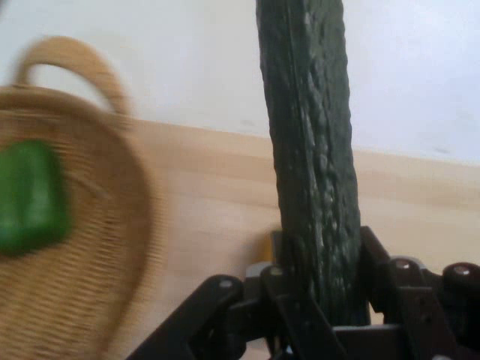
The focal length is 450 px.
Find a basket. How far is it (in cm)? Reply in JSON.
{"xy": [68, 248], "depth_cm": 36.3}
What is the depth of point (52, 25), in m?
0.472
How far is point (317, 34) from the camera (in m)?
0.148
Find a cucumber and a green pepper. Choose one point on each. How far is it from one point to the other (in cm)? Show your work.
Cucumber: at (311, 157), depth ≈ 15.0 cm
Green pepper: at (29, 196), depth ≈ 34.3 cm
Difference in the image plane ≈ 18.3 cm
Depth difference = 34.3 - 15.0 = 19.3 cm
Straight-line distance = √(difference in the image plane² + depth difference²) = √(18.3² + 19.3²) = 26.6 cm
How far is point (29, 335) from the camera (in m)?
0.337
